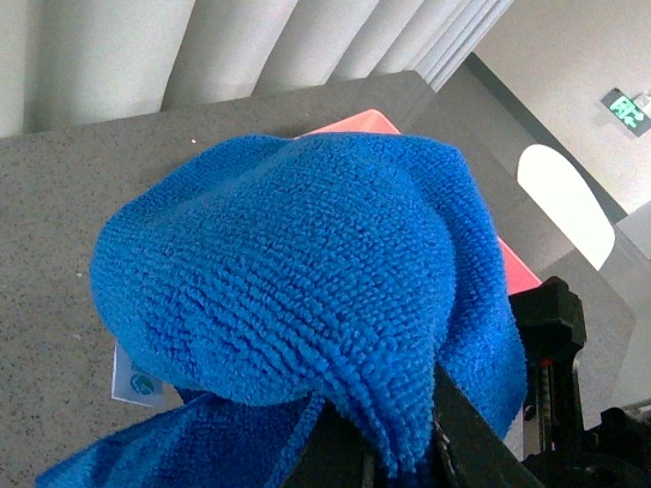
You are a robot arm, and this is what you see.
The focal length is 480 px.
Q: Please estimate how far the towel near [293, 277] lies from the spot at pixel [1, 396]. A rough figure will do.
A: 14 in.
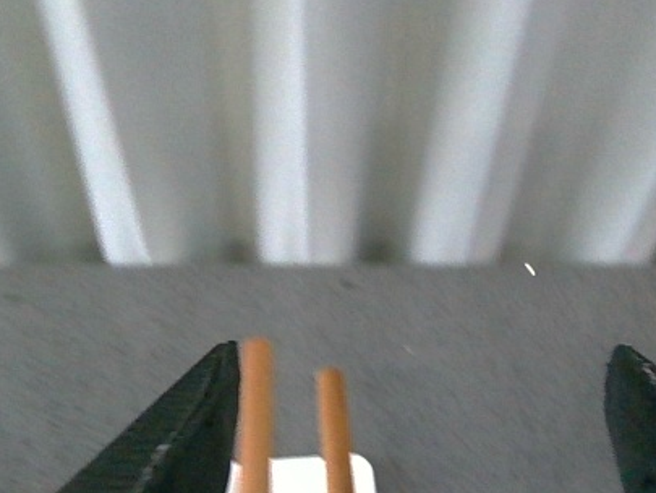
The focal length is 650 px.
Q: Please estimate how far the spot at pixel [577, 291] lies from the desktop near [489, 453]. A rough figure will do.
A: 8 in.
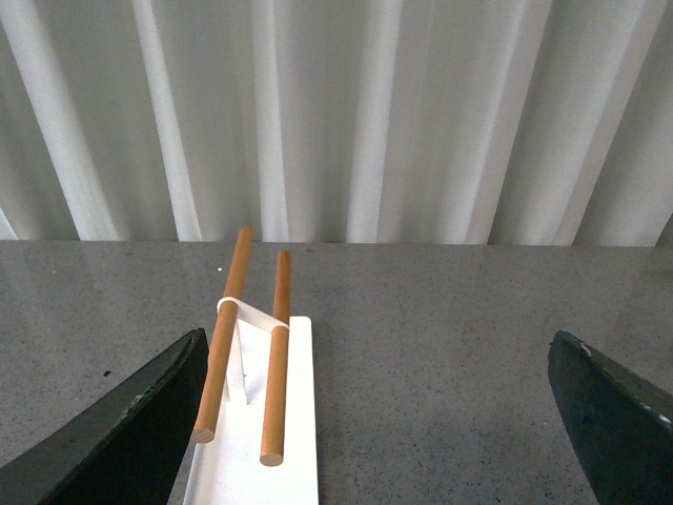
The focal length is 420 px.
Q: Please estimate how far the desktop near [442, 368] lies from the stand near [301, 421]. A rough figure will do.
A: 7 in.
